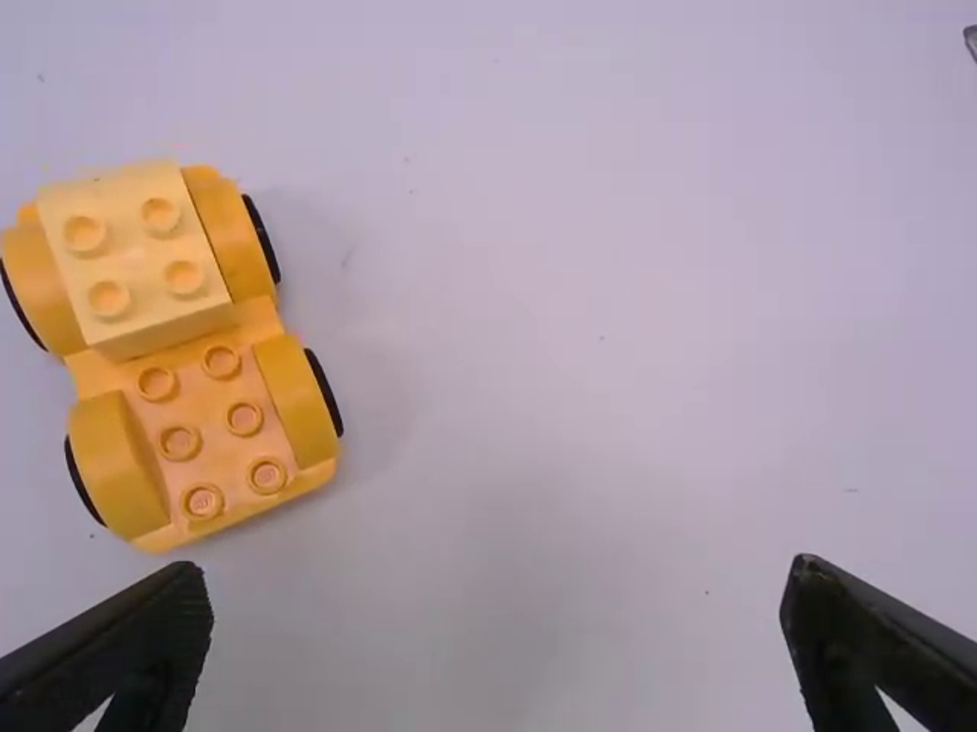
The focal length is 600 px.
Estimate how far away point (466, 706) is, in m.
0.171
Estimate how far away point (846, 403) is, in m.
0.235
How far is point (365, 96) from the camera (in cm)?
20.4
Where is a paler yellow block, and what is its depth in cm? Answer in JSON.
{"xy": [135, 256], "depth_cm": 13.6}
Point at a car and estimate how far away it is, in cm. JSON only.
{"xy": [185, 368], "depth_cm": 15.0}
